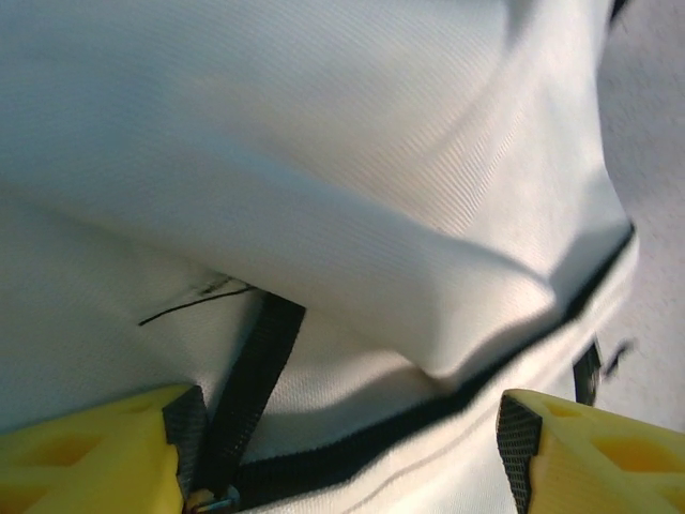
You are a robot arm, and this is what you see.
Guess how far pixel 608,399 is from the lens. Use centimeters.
roughly 34.9 cm
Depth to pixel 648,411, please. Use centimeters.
roughly 39.9 cm
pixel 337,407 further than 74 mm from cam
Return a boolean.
true
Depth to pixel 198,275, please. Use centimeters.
roughly 8.9 cm
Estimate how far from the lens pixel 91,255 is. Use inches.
roughly 3.1 in
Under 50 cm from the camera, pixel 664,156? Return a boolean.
true
